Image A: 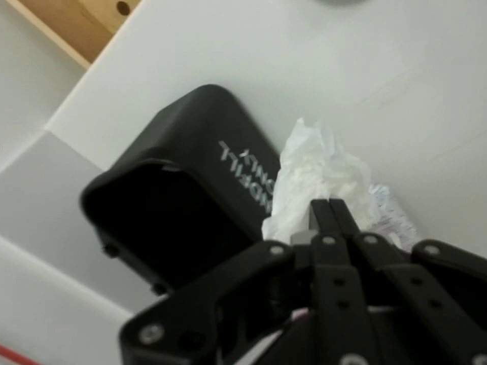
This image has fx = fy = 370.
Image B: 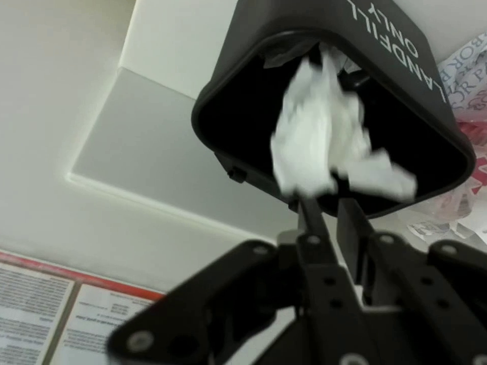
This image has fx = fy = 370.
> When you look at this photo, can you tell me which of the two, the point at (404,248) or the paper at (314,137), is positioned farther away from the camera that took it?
paper at (314,137)
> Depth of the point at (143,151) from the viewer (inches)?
16.6
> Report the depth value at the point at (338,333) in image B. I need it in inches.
3.0
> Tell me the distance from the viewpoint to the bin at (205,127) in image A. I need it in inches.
12.8
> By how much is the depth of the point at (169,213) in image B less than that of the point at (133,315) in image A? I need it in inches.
2.8
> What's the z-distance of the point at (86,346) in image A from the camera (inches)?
17.1
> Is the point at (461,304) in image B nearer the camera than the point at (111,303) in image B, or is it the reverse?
point at (461,304) in image B
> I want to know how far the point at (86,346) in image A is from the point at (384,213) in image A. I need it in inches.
14.8
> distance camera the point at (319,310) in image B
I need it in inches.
3.4
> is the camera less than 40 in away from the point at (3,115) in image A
Yes
